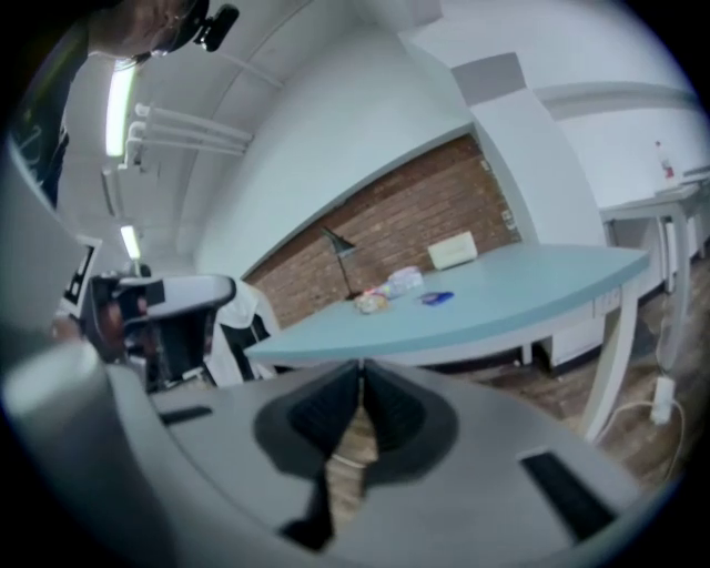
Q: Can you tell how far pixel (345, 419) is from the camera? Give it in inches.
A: Approx. 3.4 inches
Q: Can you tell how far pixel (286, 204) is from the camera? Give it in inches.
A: Approx. 48.2 inches
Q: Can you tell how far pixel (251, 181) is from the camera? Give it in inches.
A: Approx. 55.9 inches
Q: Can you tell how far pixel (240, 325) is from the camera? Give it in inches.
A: Approx. 32.2 inches
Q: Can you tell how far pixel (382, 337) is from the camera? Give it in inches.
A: Approx. 11.3 inches
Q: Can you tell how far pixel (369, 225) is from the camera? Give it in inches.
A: Approx. 42.6 inches
